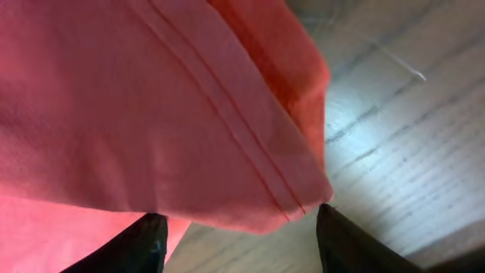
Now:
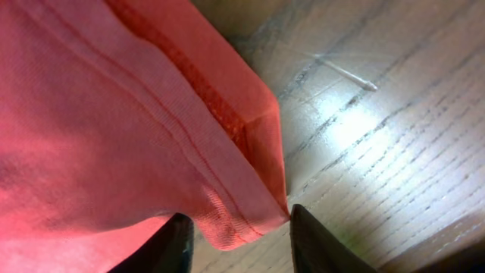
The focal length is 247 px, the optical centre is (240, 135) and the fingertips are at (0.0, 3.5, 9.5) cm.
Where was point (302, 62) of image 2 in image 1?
[358, 45]
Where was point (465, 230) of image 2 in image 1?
[480, 233]
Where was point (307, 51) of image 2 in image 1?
[364, 35]
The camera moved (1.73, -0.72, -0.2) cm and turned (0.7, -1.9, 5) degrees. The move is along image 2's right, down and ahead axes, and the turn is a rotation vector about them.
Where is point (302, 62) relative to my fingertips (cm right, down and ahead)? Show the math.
Match in image 1: (358, 45)
Lens distortion: small
Without the rotation = (358, 45) rotated by (-0.7, 1.9, -5) degrees = (359, 37)
Disparity in x = 359 − 302 = 57 px
Pixels from centre = 359 − 240 = 119 px
Depth = (focal length × move right − pixels from centre × move ahead) ÷ disparity = (247 × 1.73 − 119 × (-0.2)) ÷ 57 = (427.31 − (-23.8)) ÷ 57 = 451.11 ÷ 57 = 7.9 cm
Right of the camera = (x − centre x) × depth ÷ focal length = (302 − 240) × 7.9 ÷ 247 = 2.0 cm
Down from the camera = (y − centre y) × depth ÷ focal length = (62 − 135) × 7.9 ÷ 247 = -2.3 cm
Offset = (right, down, depth) − fingertips = (2.0, -2.3, 7.9) − (0.0, 3.5, 9.5) = (2.0, -5.8, -1.6) cm
Would the fingertips close on that exact spot? no
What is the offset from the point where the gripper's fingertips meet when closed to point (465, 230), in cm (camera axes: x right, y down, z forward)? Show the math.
Match in image 1: (480, 233)
Lens distortion: small
Without the rotation = (480, 233) rotated by (-0.7, 1.9, -5) degrees = (506, 217)
Disparity in x = 506 − 465 = 41 px
Pixels from centre = 506 − 240 = 266 px
Depth = (focal length × move right − pixels from centre × move ahead) ÷ disparity = (247 × 1.73 − 266 × (-0.2)) ÷ 41 = (427.31 − (-53.2)) ÷ 41 = 480.51 ÷ 41 = 11.7 cm
Right of the camera ≈ 10.8 cm
Down from the camera ≈ 4.6 cm
Offset = (right, down, depth) − fingertips = (10.8, 4.6, 11.7) − (0.0, 3.5, 9.5) = (10.8, 1.1, 2.2) cm
Would the fingertips close on that exact spot? no
